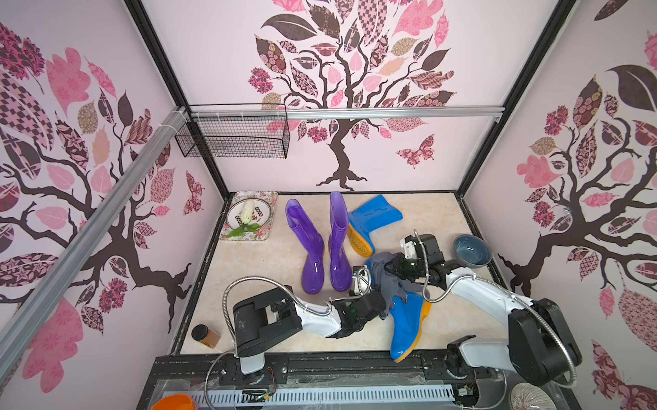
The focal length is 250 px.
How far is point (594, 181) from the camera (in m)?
0.640
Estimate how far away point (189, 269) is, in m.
0.965
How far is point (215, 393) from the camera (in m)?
0.717
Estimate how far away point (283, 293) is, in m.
0.474
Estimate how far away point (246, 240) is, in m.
1.050
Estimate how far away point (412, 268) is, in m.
0.750
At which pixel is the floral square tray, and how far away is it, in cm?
(251, 215), 110.0 cm
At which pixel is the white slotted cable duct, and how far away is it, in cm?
(225, 400), 70.7 cm
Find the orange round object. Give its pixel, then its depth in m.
(168, 402), 0.642 m
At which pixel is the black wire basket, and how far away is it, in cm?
(228, 138), 123.4 cm
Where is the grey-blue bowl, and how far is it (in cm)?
(471, 252), 100.4 cm
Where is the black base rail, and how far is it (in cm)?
(199, 372), 75.5 cm
